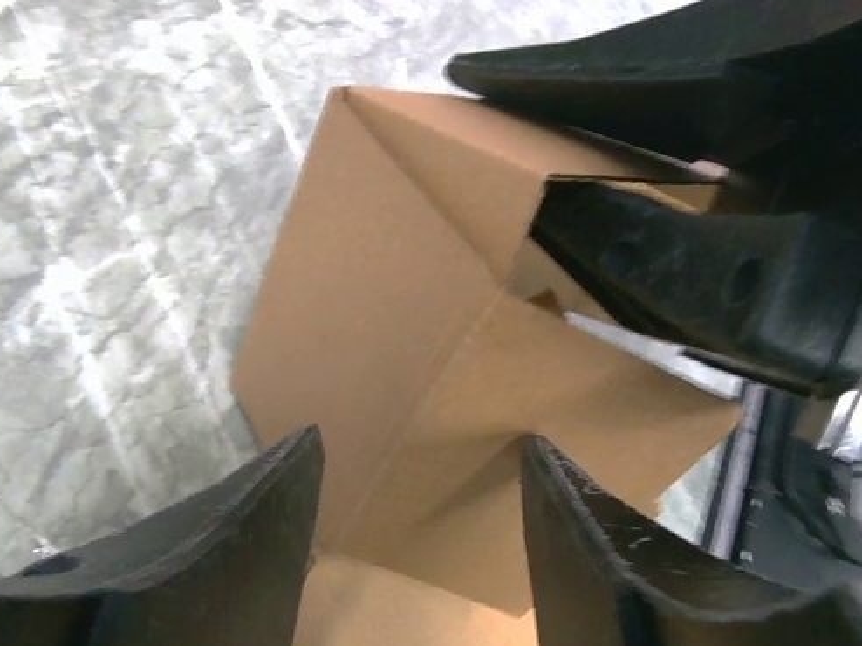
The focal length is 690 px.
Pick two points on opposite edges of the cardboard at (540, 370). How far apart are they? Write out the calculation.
Real span ≈ 12.5 cm
Edges: (266, 278), (725, 433)
Span in pixels = √((725 − 266)² + (433 − 278)²) = 484 px
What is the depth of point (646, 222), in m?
0.13
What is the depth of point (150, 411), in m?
0.19
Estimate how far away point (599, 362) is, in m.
0.14
